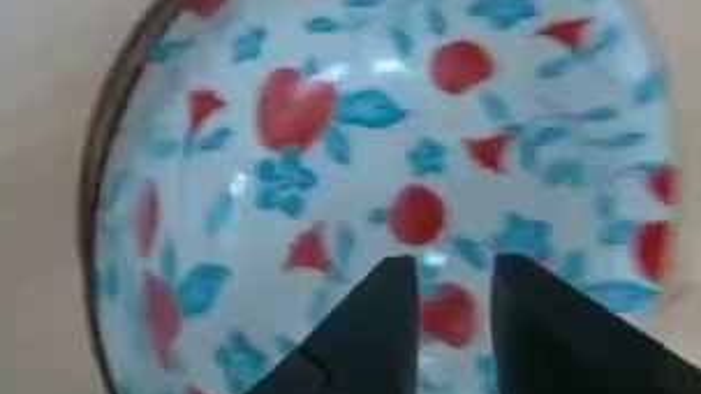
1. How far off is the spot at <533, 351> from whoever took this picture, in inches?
From where the picture was taken, the spot at <533, 351> is about 3.3 inches away.
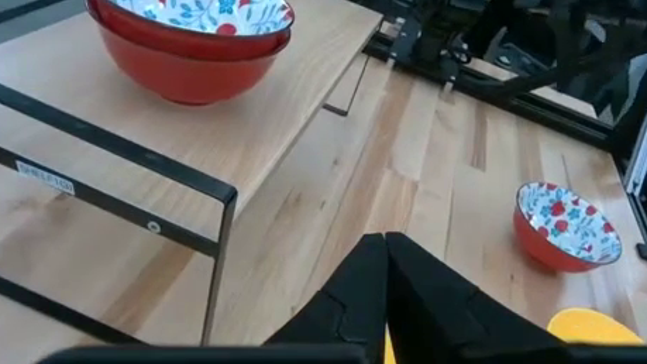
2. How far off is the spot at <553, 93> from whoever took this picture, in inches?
From where the picture was taken, the spot at <553, 93> is about 34.1 inches away.
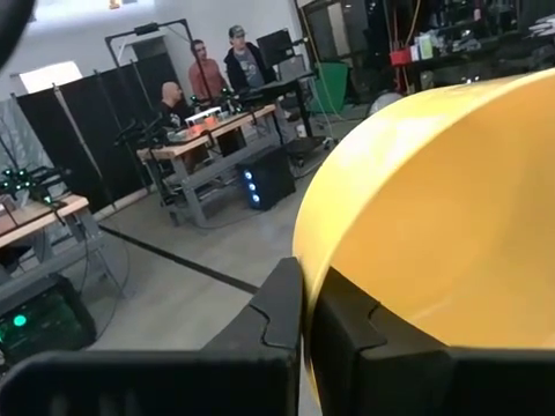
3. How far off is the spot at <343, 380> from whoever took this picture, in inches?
From where the picture was taken, the spot at <343, 380> is about 2.7 inches away.
